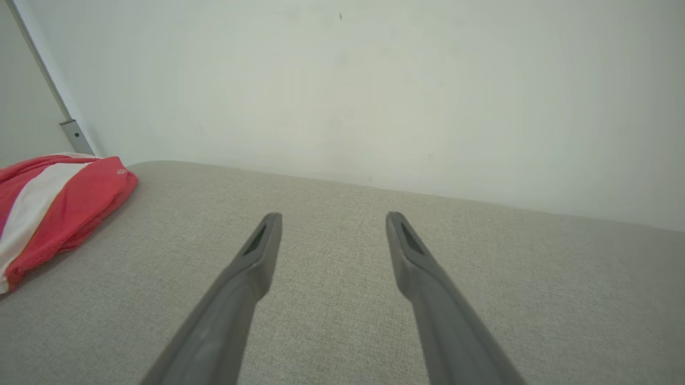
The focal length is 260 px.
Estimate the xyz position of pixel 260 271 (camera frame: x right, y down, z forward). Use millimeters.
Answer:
(-25, 25, 82)

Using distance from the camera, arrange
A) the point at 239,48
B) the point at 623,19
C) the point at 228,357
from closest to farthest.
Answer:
the point at 228,357 → the point at 623,19 → the point at 239,48

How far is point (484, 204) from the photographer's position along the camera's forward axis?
37.9cm

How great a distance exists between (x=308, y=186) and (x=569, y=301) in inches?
13.22

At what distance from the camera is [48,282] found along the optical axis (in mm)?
257

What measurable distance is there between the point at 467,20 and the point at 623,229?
0.363 metres

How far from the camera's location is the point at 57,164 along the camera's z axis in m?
0.349

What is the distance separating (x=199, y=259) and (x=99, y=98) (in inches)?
31.43

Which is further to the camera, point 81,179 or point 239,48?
point 239,48

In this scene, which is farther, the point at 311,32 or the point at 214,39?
the point at 214,39

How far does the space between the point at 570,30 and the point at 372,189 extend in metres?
0.366

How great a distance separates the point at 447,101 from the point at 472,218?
0.746 feet

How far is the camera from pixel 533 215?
0.351m

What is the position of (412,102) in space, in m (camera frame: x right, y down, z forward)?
(0.131, -0.163, 0.474)

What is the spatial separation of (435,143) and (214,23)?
0.501 meters

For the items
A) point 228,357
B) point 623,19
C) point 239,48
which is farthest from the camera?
point 239,48

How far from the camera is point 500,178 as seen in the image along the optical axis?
1.609 feet

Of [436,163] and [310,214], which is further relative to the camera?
[436,163]

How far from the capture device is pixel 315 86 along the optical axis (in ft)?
1.691

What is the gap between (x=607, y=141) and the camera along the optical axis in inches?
15.94

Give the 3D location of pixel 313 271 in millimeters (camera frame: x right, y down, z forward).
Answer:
(-26, 78, 255)

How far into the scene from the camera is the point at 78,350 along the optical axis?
20.0cm

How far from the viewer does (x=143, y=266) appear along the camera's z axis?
0.268 meters
